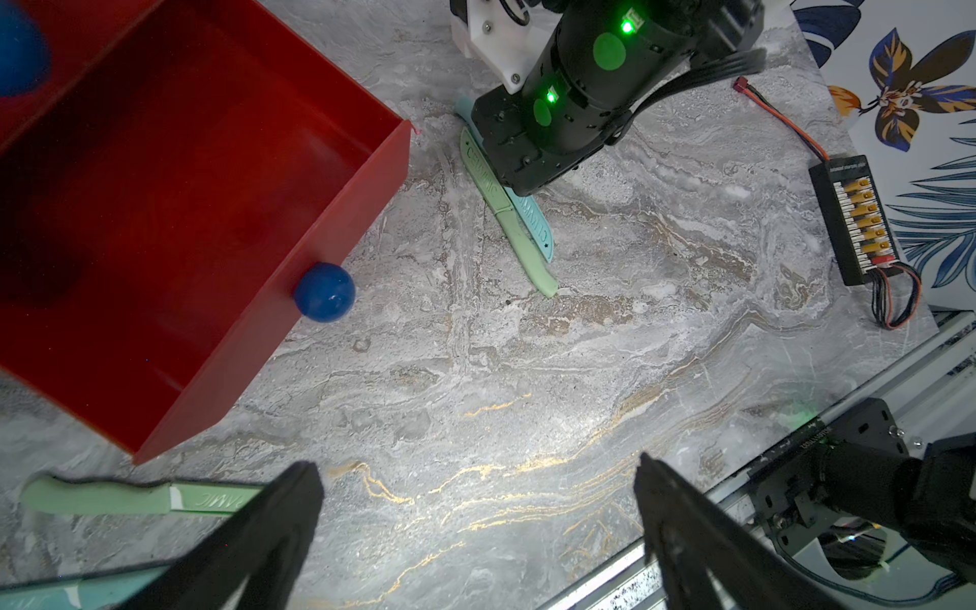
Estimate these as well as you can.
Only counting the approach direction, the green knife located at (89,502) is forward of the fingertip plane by 0.086 metres.
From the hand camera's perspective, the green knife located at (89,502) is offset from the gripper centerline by 0.142 metres down.
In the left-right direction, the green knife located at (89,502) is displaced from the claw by 0.270 metres to the left.
